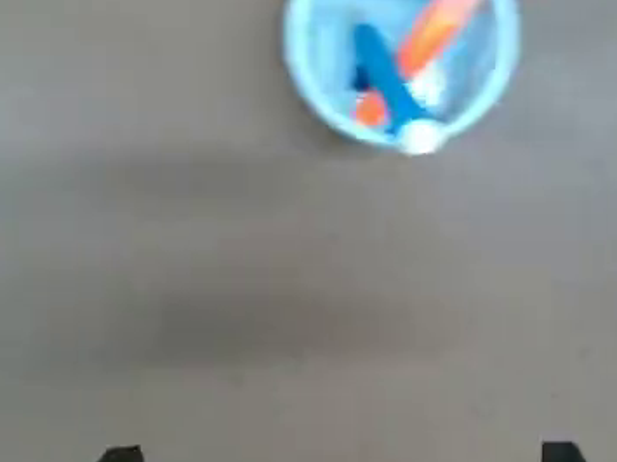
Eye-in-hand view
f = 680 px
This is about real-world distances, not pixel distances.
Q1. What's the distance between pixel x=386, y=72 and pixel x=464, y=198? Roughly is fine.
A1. 107 millimetres

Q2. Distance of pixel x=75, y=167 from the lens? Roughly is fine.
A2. 388 millimetres

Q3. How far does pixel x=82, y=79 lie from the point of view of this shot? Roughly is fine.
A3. 381 millimetres

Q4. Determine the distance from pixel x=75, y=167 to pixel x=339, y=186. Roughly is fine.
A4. 147 millimetres

